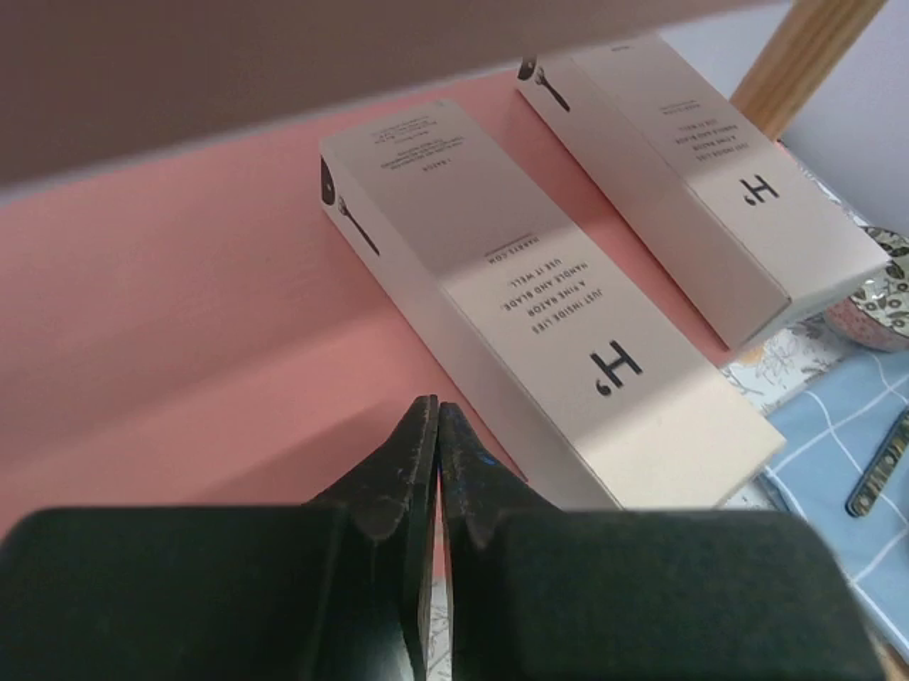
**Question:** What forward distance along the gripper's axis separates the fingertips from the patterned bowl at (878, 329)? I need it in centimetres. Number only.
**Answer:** 20.2

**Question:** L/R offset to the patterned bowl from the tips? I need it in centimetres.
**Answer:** 33.7 to the right

